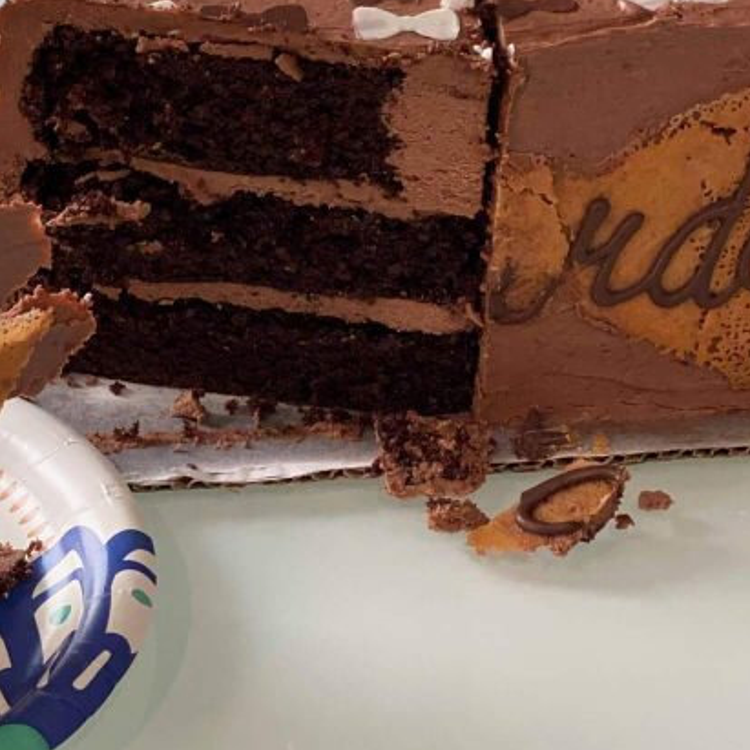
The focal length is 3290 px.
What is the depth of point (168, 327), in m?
0.796
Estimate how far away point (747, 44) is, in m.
0.748
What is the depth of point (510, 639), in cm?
71.5
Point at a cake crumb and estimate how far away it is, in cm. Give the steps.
Pixel: (555, 511)
Endpoints: (475, 550), (628, 475)
Apparent size = √((628 − 475)² + (550 − 475)²) = 170 px
Physical size ≈ 3.8 cm
Distance = focal length × physical size / apparent size = 3290 × 3.8 / 170 = 73.5 cm
